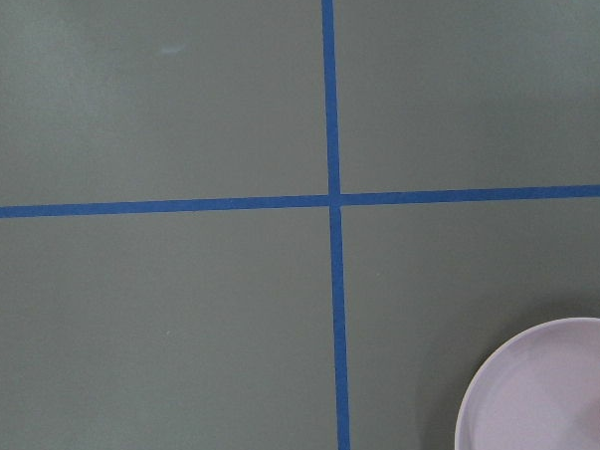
Give the depth of the spot at [103, 431] relative to the camera. Use inches. No need to be exact. Format: JSON
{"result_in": 15}

Check whether the distance from the camera to the spot at [310, 38] exceeds 20 inches. Format: JSON
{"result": false}

Would you say the spot at [232, 365] sits under 10 inches away from the camera? Format: JSON
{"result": false}

Length of the straight line joining the spot at [251, 389] and the spot at [232, 365], in inches? No need to be exact. Format: JSON
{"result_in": 1}

How far is the spot at [277, 285] from the spot at [103, 431], in inches? No need to be exact. Format: JSON
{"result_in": 8}

